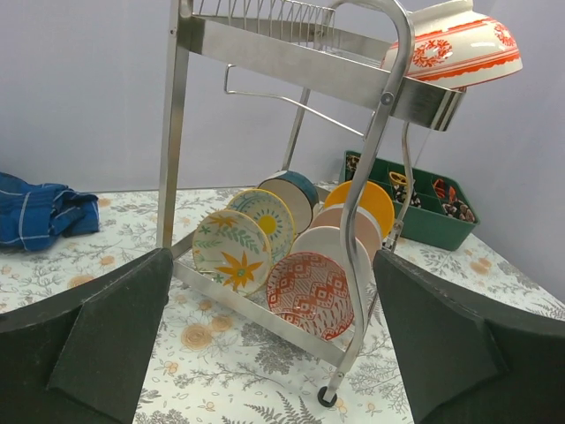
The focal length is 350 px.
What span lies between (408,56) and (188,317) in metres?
0.412

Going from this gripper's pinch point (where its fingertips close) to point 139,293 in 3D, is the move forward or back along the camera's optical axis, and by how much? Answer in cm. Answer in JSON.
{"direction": "back", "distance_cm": 3.4}

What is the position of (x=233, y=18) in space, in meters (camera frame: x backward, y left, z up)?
(-0.371, 0.045, 0.213)

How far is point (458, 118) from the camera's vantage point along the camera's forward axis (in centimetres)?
92.5

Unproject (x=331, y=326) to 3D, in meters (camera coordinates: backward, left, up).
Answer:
(-0.448, -0.072, -0.144)

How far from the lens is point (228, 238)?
0.511 meters

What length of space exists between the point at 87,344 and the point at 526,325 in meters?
0.099

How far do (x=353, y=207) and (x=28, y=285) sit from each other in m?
0.451

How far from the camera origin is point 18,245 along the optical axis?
49.3 cm

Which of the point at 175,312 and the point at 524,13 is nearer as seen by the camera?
the point at 175,312

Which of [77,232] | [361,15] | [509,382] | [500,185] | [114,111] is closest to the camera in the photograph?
[509,382]

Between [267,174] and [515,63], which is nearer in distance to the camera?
[515,63]

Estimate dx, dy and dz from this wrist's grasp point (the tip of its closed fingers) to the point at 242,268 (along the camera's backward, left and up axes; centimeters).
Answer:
(-35.9, 4.7, -5.9)

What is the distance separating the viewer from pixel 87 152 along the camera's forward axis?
0.650m

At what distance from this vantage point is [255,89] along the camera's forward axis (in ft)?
2.392

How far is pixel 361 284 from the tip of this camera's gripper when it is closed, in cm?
20.8

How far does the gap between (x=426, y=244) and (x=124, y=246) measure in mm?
621

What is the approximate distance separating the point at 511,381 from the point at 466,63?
246 mm

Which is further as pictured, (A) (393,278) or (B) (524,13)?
(B) (524,13)

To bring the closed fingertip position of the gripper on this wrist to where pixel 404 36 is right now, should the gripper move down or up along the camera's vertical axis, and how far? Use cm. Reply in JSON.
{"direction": "up", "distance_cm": 13.5}

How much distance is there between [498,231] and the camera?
845 millimetres

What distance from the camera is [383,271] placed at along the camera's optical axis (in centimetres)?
13.8

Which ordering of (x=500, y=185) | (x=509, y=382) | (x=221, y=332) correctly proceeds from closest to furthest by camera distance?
1. (x=509, y=382)
2. (x=221, y=332)
3. (x=500, y=185)

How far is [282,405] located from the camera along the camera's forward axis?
407 millimetres

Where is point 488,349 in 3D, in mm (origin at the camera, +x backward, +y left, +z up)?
(-70, -44, -28)

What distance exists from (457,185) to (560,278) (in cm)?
29.7

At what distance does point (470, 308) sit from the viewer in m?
0.083
